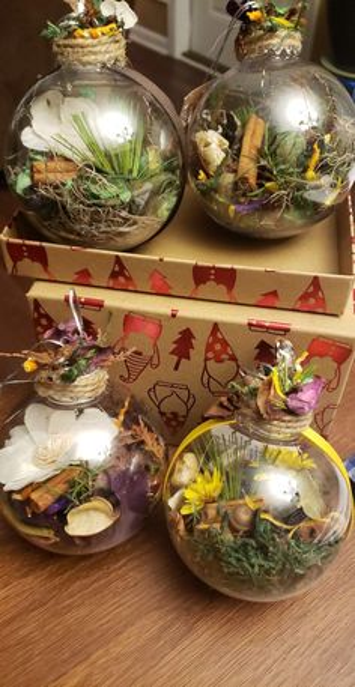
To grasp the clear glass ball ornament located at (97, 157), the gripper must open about 0.08 metres.
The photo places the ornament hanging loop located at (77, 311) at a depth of 0.47 metres.
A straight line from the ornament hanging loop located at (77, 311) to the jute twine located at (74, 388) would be 0.04 metres long.
